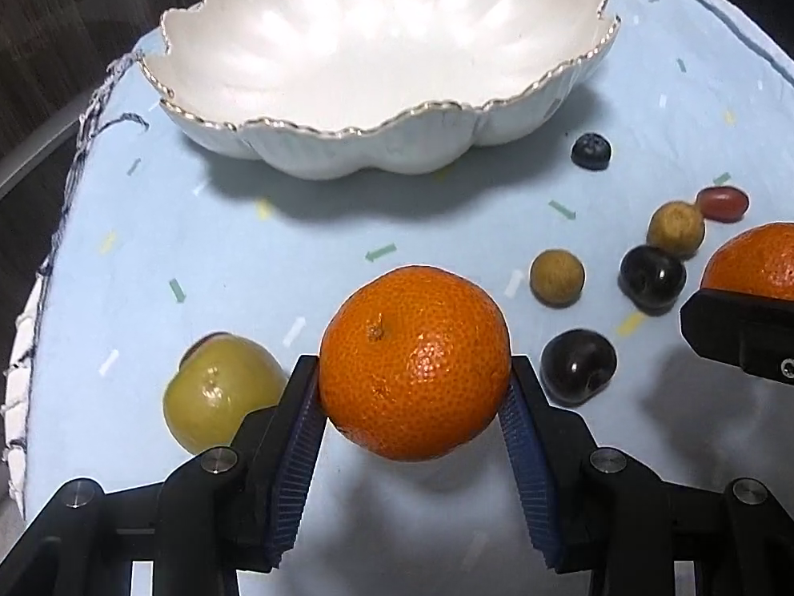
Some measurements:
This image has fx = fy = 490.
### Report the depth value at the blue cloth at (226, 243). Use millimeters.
240 mm

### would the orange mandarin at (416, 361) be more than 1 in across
yes

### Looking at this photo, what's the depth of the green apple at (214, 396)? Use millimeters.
146 mm

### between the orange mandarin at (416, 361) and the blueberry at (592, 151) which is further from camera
the blueberry

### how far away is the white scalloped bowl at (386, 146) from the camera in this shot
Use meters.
0.198 m

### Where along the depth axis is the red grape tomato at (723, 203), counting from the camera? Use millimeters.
215 mm

